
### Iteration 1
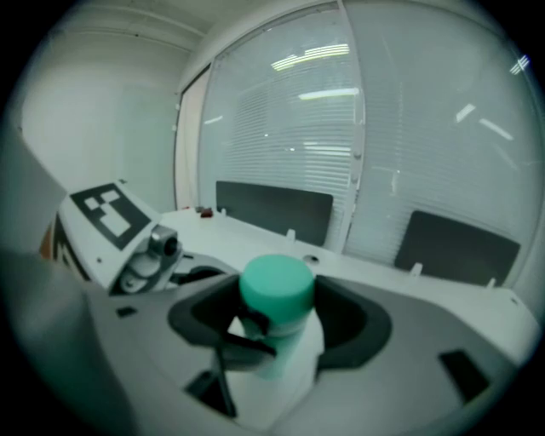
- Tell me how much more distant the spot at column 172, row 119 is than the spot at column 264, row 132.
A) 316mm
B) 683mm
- B)

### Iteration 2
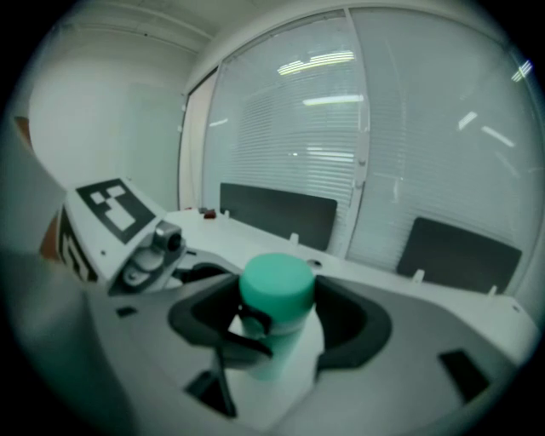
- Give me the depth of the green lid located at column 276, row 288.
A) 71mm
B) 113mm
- A)
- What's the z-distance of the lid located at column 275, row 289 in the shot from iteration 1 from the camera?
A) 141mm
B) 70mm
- B)
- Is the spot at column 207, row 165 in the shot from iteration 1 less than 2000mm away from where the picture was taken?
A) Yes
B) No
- A)
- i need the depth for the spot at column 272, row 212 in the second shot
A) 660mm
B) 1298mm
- A)
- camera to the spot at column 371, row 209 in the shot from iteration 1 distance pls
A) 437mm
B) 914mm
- A)
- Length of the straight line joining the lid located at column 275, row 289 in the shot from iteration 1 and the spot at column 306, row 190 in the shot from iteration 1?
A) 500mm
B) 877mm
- A)
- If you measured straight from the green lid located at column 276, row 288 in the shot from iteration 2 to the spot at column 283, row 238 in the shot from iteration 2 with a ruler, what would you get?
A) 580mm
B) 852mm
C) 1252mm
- A)
